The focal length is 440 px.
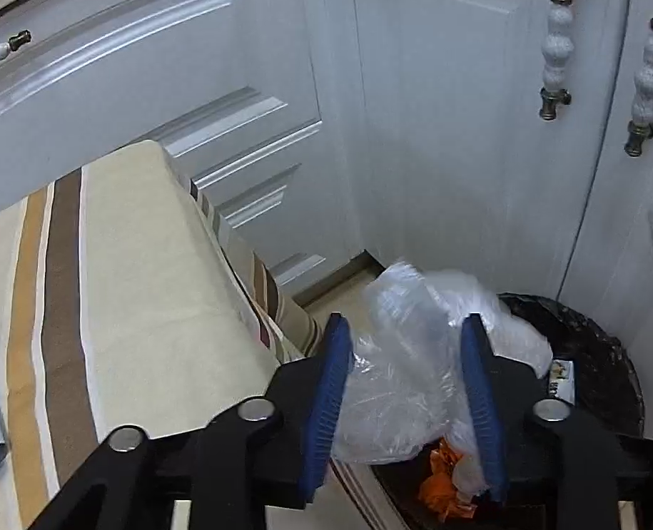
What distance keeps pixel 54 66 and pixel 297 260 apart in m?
0.515

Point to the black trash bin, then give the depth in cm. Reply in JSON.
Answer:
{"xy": [612, 365], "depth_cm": 37.4}

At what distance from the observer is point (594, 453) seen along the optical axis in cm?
6.1

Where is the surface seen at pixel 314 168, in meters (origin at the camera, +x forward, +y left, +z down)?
(0.682, 0.021, -0.150)

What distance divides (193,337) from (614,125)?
31.3 cm

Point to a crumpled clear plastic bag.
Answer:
[398,365]

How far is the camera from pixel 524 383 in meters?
0.085

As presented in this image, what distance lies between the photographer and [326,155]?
678mm

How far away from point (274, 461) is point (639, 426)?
0.405 m

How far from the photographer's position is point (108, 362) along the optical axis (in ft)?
0.647

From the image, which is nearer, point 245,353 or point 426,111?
point 245,353

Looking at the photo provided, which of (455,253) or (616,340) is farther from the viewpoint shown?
(455,253)

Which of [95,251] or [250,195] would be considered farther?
[250,195]

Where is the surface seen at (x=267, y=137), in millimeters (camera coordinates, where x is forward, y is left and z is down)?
(603, 87, -178)

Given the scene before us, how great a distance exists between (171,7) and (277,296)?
1.182ft

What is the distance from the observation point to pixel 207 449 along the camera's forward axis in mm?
73

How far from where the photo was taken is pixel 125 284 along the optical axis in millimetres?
233

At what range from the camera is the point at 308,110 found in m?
0.610

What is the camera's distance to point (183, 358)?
19.3 centimetres

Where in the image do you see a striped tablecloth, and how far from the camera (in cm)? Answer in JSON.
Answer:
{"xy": [120, 272], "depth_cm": 24.0}
